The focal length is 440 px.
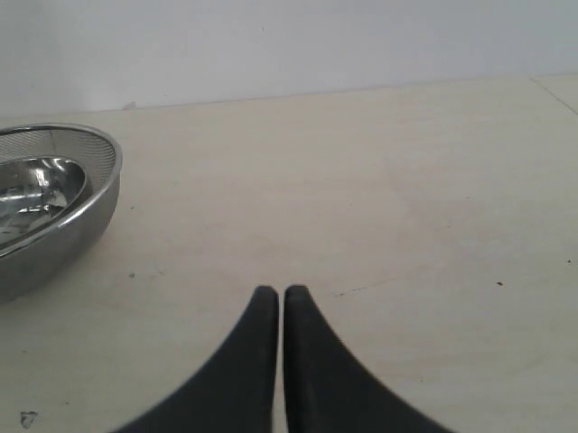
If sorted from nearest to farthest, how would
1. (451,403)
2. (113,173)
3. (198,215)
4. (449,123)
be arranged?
(451,403) → (113,173) → (198,215) → (449,123)

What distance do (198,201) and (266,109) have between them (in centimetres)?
23.1

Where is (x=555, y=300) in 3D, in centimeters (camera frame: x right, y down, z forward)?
(19.7, 7.8, 33.1)

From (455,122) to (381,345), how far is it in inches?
14.20

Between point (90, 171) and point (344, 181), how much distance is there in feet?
0.827

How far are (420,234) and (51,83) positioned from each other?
0.557m

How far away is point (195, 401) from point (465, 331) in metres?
0.292

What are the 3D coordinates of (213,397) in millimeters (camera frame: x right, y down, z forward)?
(-11, 31, 68)

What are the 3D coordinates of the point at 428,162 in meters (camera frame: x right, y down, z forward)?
(0.158, -0.036, 0.500)

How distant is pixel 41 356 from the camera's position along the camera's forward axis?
12.83 inches

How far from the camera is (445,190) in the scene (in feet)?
1.488

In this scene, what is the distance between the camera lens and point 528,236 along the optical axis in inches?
15.32

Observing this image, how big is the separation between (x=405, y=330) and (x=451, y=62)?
47.3 centimetres

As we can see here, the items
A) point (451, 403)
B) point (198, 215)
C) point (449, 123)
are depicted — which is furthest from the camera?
point (449, 123)

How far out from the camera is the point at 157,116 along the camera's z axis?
0.660 meters

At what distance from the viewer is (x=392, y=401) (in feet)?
0.222

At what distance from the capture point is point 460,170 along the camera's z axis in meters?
0.482

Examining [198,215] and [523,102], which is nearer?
[198,215]

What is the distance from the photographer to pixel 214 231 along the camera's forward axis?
1.408 ft

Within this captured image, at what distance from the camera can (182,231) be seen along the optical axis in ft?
1.420

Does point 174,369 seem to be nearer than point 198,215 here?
Yes

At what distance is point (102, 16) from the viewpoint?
0.594m
